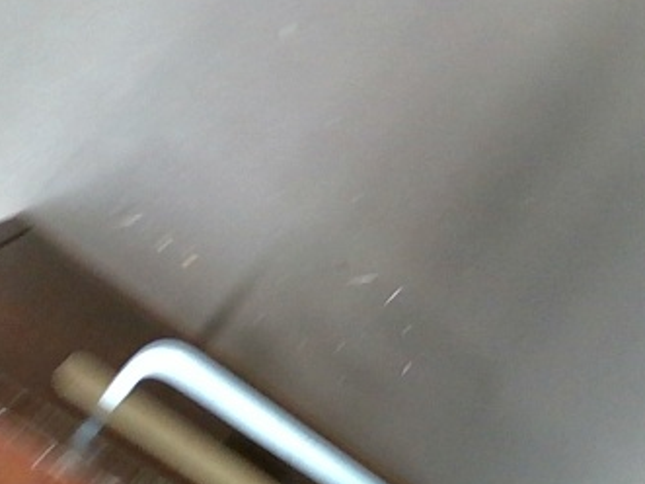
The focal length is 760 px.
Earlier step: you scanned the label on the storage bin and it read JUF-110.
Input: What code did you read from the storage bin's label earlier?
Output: JUF-110
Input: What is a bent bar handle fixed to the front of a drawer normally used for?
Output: Pulling the drawer open
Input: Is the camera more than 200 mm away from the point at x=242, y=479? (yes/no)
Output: Yes
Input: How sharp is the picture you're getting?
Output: It is blurry, with streaks that look like motion blur.
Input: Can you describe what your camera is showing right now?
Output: A blurry, tilted view of a plain grey surface with small light marks, with a shiny bent metal bar, a tan rod-like shape and a dark brown area at the lower left.
